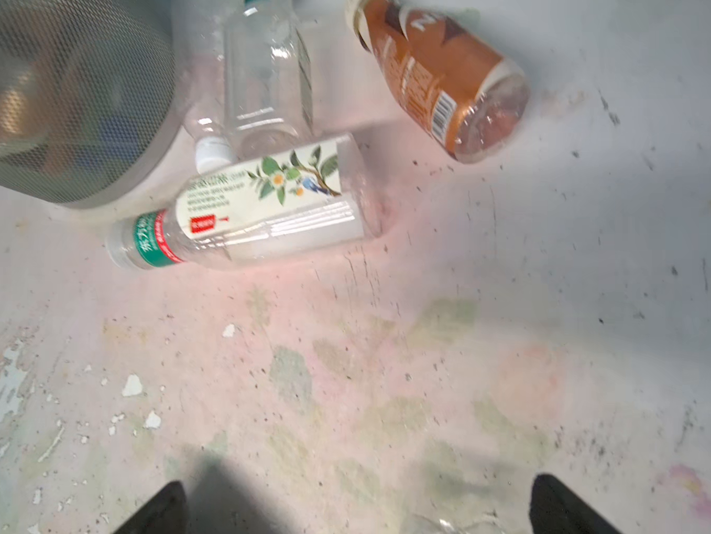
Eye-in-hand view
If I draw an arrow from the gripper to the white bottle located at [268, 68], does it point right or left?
left
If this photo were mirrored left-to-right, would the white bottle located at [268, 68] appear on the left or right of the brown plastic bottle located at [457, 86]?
right
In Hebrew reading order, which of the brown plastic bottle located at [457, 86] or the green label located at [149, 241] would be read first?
the brown plastic bottle
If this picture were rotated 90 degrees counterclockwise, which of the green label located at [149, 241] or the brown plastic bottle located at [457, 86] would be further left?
the brown plastic bottle
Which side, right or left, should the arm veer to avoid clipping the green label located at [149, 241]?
right
